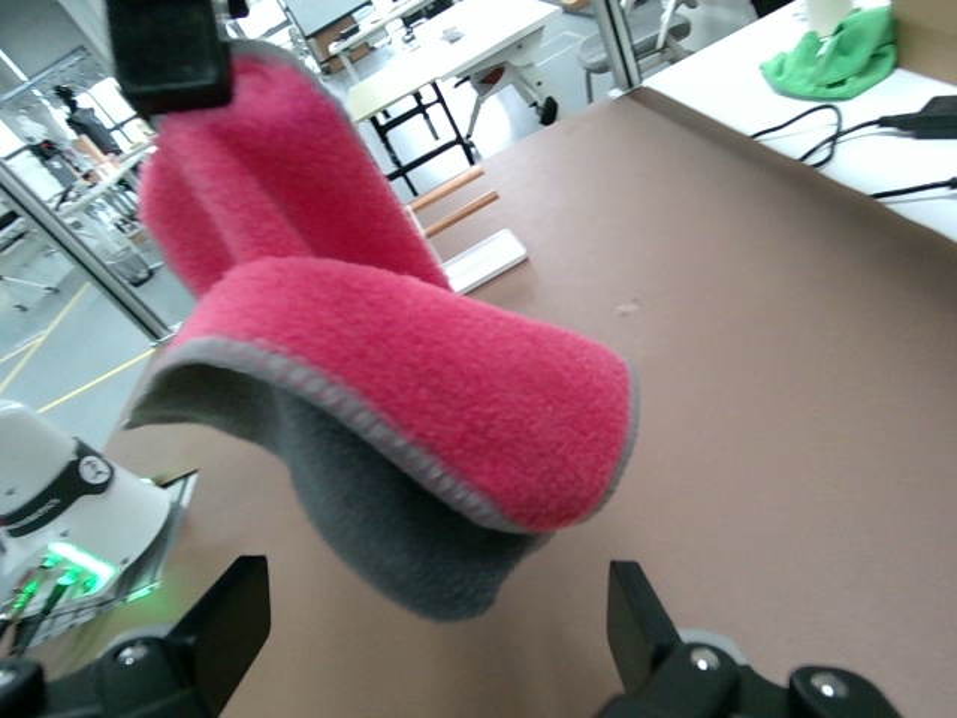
Q: Locate any cloth with one point.
A: (404, 391)
